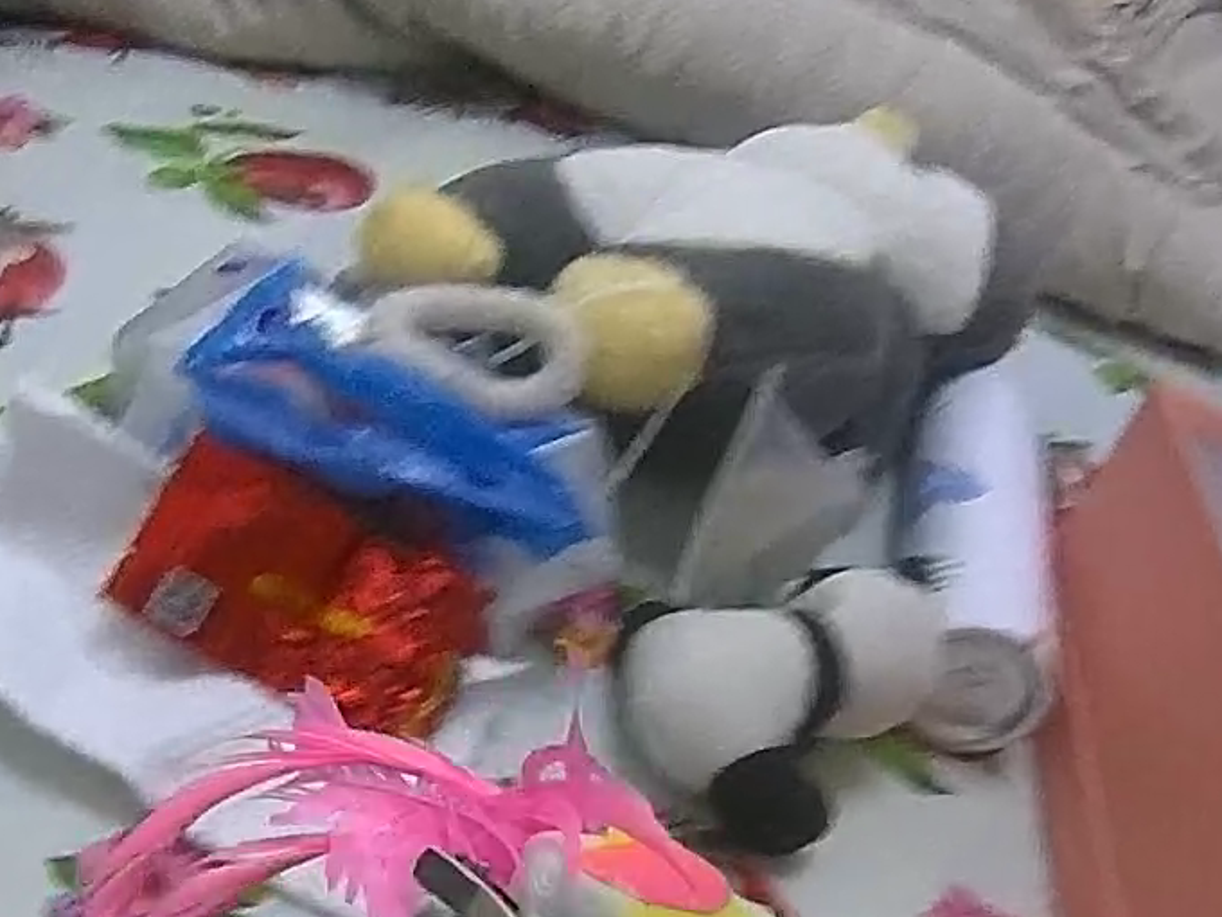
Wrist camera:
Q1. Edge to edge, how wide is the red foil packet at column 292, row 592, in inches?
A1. 2.3 in

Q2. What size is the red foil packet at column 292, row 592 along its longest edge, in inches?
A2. 3.9 in

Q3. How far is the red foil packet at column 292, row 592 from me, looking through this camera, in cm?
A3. 36.9 cm

